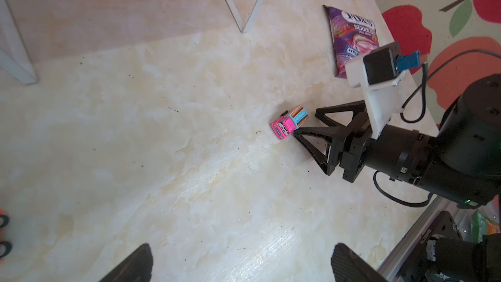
What horizontal-and-vertical displacement aligns the gripper with the purple candy bag at (355, 39)?
Answer: Needs 23.3 cm to the right and 9.9 cm up to point at the purple candy bag at (355, 39).
camera to the purple candy bag at (355, 39) distance pls
Answer: 37.7 cm.
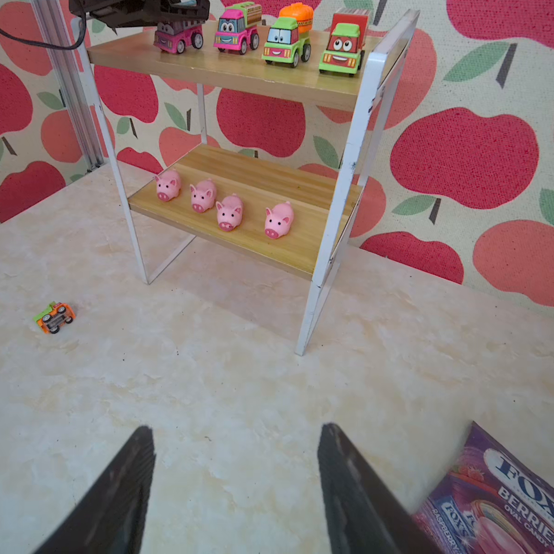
What horizontal-and-vertical displacement aligns the gripper with the truck at (343, 54)?
Answer: Needs 8.6 cm to the right and 11.4 cm up to point at the truck at (343, 54).
camera to the purple candy bag at (491, 510) distance pls
Answer: 30.5 cm.
